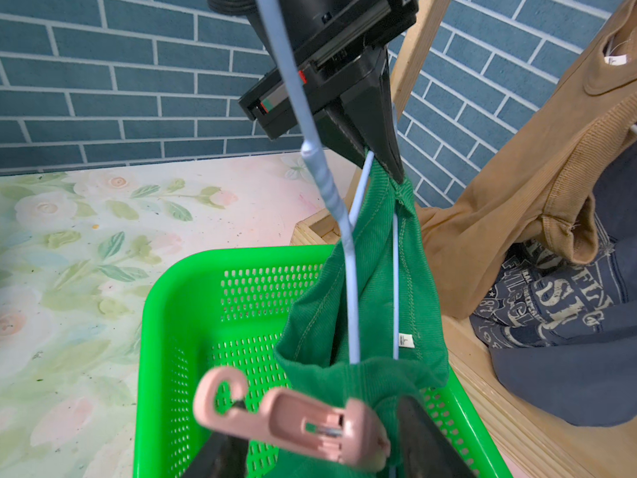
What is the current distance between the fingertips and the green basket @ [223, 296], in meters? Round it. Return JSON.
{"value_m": 0.25}
